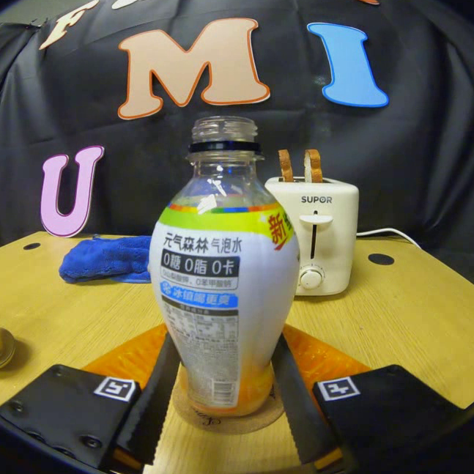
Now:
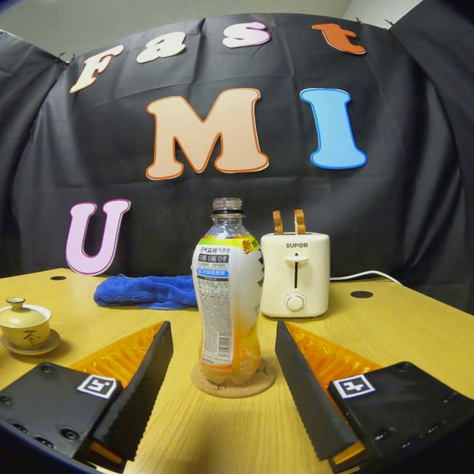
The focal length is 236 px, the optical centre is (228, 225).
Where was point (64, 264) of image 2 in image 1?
[40, 227]
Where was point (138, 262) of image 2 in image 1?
[116, 215]
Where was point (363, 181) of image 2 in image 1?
[385, 124]
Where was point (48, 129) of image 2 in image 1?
[16, 87]
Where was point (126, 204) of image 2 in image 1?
[99, 151]
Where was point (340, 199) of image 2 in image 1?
[358, 142]
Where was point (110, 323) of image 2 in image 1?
[77, 308]
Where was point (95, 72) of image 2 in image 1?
[66, 26]
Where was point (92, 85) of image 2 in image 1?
[63, 37]
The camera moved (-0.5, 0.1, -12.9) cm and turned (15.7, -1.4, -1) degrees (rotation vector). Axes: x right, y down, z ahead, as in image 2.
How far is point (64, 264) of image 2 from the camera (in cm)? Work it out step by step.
Match in image 1: (40, 227)
Lens distortion: too large to triangulate
Estimated depth: about 86.0 cm
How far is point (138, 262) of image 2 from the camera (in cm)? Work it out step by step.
Match in image 1: (116, 215)
Lens distortion: too large to triangulate
Estimated depth: about 87.2 cm
